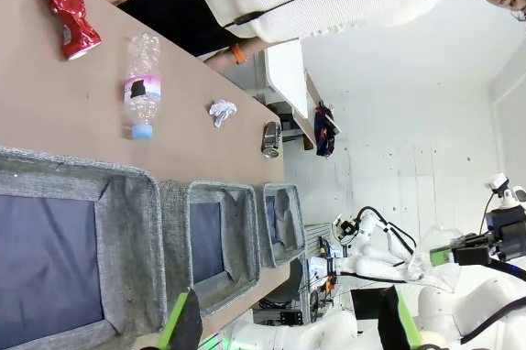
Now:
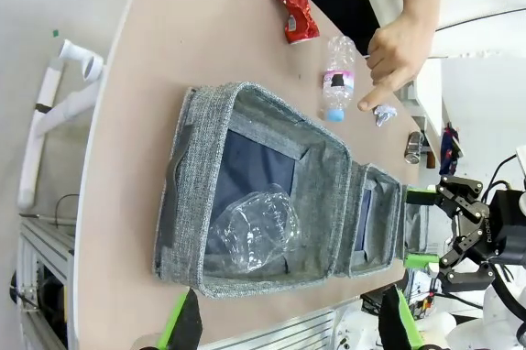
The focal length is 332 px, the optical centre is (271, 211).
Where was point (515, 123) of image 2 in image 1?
[391, 89]
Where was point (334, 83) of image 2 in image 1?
[133, 94]
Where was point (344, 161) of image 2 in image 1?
[150, 191]
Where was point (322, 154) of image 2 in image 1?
[124, 186]
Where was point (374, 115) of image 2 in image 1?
[210, 116]
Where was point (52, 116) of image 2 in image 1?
out of view
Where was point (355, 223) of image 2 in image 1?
[187, 258]
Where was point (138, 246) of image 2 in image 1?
out of view
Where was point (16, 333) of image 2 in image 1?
out of view
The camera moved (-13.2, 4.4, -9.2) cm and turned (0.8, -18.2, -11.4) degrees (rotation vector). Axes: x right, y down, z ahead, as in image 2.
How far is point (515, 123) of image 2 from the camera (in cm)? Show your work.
In image 1: (391, 89)
Lens distortion: too large to triangulate
Estimated depth ≈ 309.5 cm
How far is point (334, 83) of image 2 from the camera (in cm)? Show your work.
In image 1: (133, 94)
Lens distortion: too large to triangulate
Estimated depth ≈ 56.9 cm
